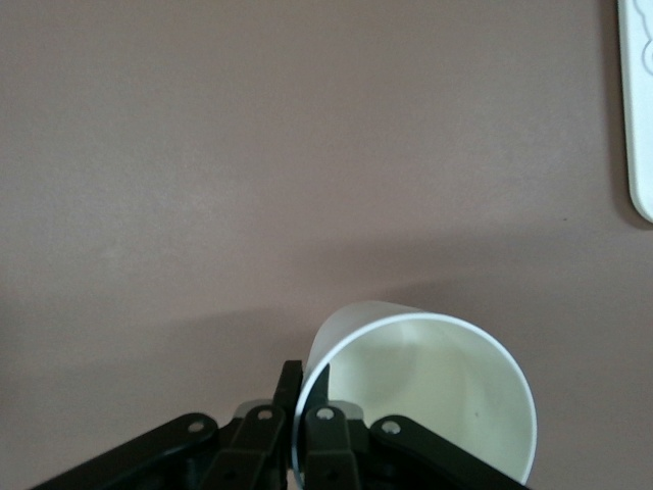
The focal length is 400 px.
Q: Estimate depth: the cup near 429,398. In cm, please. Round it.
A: 19 centimetres
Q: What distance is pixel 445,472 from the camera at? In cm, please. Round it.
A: 9 centimetres
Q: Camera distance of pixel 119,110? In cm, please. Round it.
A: 27 centimetres
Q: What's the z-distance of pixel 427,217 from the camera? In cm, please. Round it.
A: 30 centimetres
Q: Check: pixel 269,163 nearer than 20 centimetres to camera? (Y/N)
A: N
